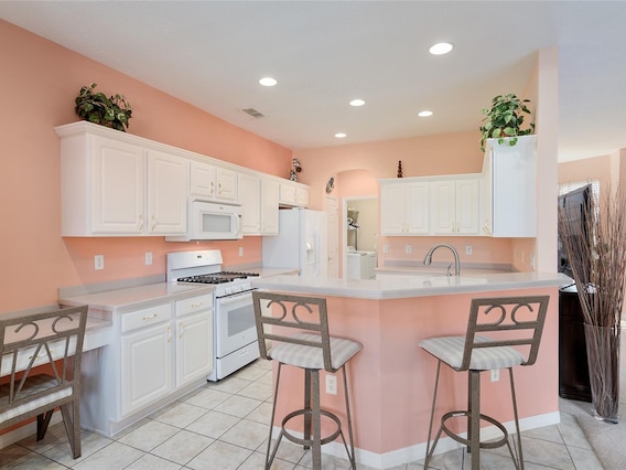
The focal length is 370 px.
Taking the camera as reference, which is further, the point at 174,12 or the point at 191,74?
the point at 191,74

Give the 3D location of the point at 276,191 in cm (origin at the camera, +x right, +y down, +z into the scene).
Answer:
(-49, -58, 491)

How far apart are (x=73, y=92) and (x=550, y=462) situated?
4048 millimetres

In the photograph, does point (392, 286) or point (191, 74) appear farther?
point (191, 74)

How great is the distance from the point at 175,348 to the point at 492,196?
2.81 m

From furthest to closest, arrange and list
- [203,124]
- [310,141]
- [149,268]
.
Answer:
[310,141], [203,124], [149,268]

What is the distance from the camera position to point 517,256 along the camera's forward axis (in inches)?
158

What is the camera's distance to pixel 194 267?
3818 mm

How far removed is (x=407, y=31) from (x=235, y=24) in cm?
115

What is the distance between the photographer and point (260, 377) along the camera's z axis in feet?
11.4

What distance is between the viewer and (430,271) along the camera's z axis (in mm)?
4671

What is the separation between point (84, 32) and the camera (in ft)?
8.24

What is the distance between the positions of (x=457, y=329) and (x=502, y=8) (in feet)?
6.52

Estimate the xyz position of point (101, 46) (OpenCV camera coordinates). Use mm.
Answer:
(-1554, -1383, 2699)

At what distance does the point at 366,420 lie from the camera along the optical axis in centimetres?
218

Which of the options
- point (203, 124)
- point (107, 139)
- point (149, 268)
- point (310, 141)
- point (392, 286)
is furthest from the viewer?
point (310, 141)

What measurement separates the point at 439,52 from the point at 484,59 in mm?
399

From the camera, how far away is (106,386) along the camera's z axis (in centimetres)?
249

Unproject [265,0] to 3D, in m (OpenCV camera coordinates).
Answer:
(-0.28, -1.38, 2.18)

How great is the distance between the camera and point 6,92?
238cm

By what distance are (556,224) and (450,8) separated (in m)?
1.68

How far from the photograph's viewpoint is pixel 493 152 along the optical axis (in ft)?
9.78

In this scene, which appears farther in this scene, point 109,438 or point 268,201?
point 268,201
